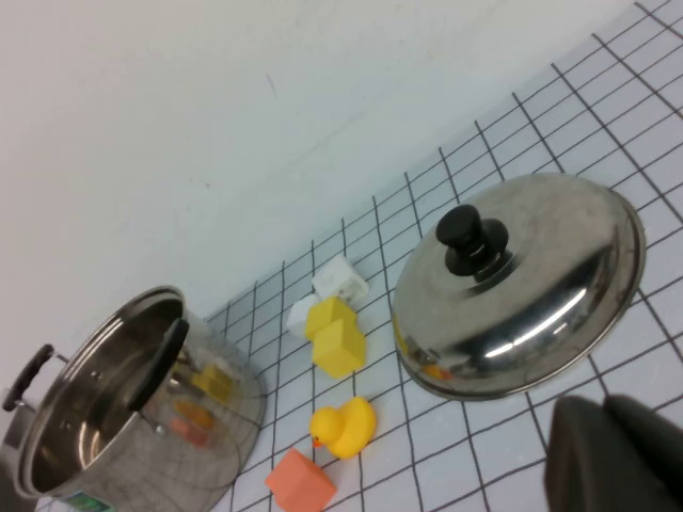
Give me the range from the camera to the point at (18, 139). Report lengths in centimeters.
72.1 cm
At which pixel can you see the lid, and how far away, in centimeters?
(523, 289), 46.2 cm
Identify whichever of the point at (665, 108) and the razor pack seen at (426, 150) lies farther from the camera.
no razor pack visible
